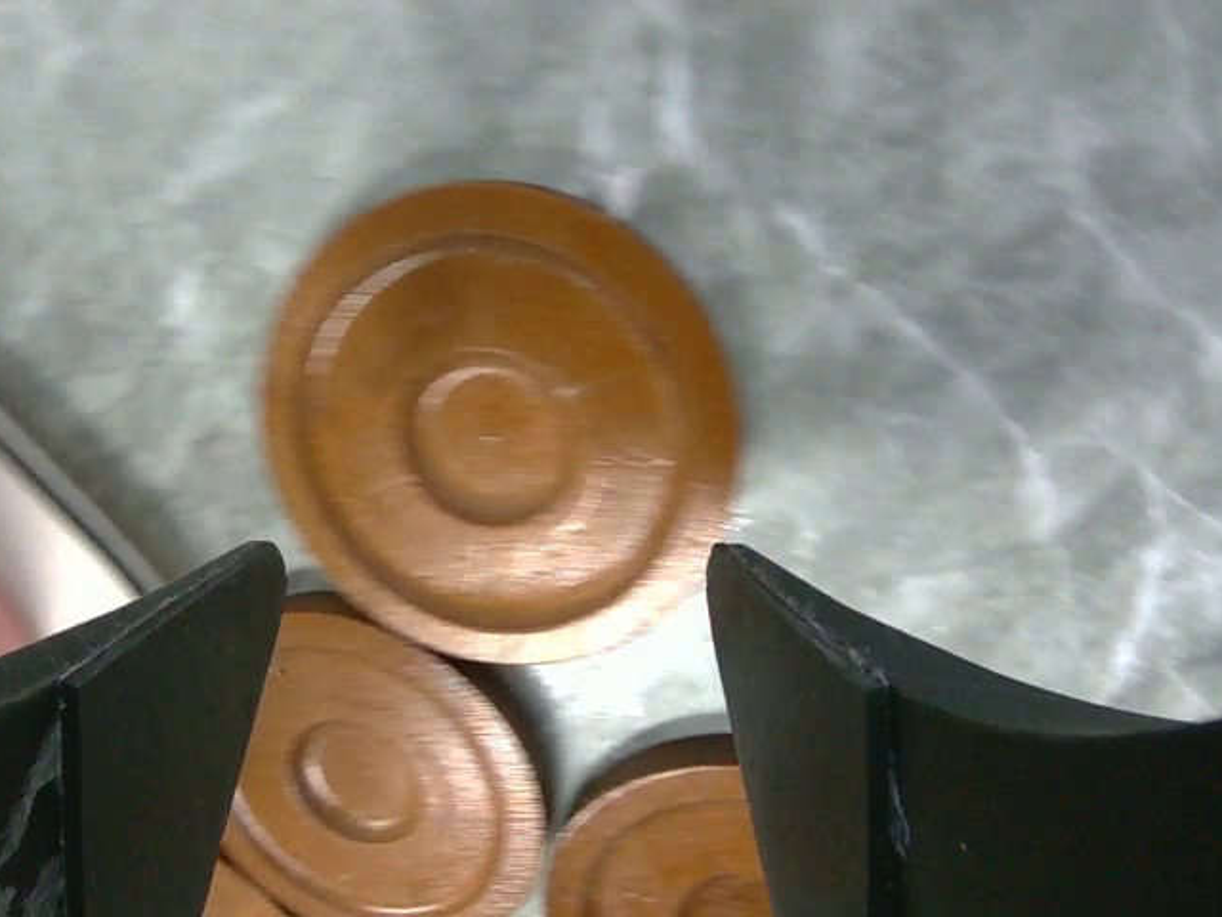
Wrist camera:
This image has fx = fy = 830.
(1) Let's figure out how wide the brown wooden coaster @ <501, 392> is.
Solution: 10.8 cm
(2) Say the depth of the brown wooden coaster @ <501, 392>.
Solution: 18.0 cm
